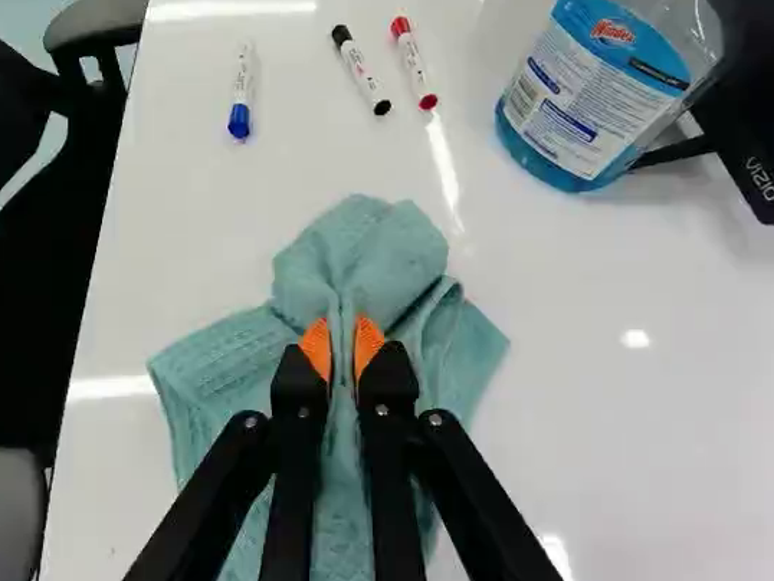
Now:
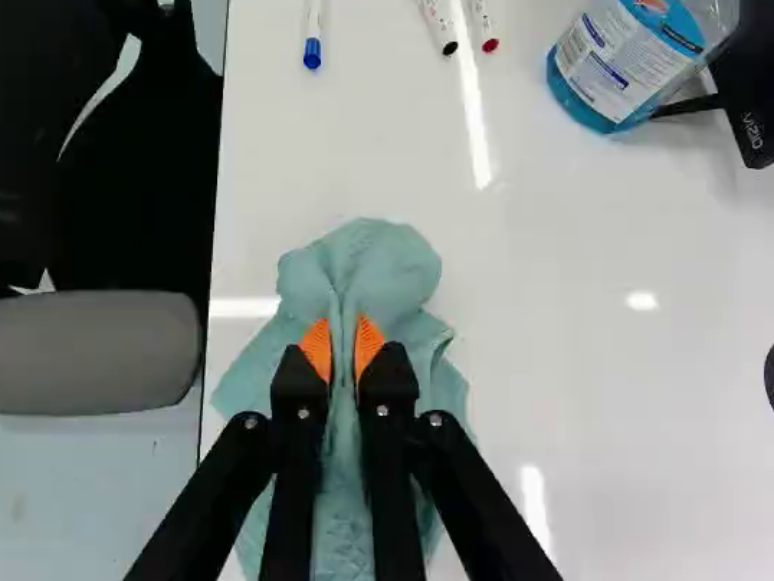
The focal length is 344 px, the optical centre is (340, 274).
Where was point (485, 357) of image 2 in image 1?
hidden
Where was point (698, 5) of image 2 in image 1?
[675, 29]
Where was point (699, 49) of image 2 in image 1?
[684, 84]
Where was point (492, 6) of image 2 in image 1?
[427, 61]
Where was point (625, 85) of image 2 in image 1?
[592, 136]
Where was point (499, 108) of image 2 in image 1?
[446, 171]
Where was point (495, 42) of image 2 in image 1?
[433, 98]
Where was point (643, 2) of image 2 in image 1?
[602, 33]
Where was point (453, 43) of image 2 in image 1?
[386, 102]
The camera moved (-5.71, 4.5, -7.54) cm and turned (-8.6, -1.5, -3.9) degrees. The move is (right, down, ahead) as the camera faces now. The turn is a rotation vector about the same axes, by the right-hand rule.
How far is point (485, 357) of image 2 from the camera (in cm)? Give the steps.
In image 1: hidden, so can't triangulate
Depth ≈ 27.7 cm
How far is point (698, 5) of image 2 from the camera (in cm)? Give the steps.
In image 1: (675, 29)
Lens distortion: too large to triangulate
Depth ≈ 22.3 cm
